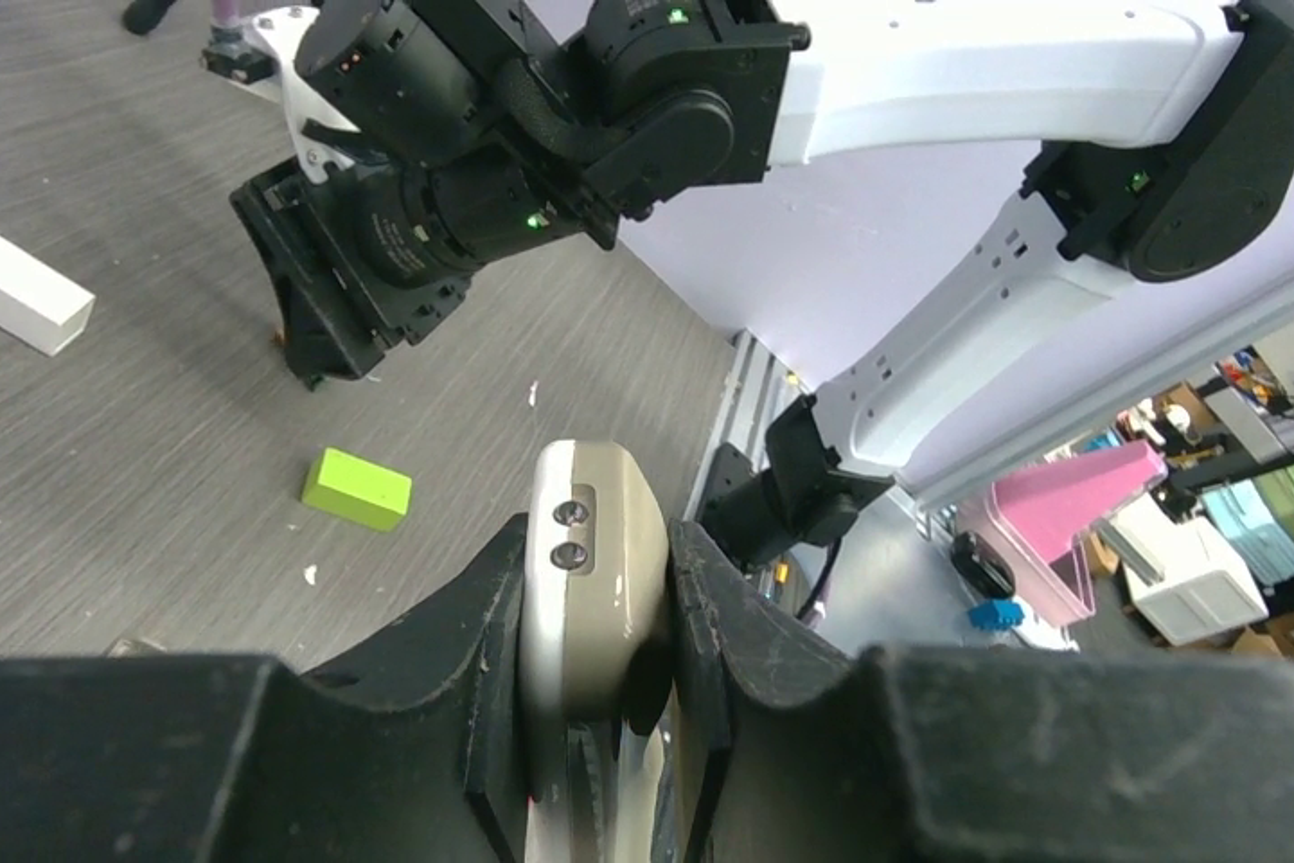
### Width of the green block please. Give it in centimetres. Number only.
3.2

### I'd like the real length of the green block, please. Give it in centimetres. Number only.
5.4

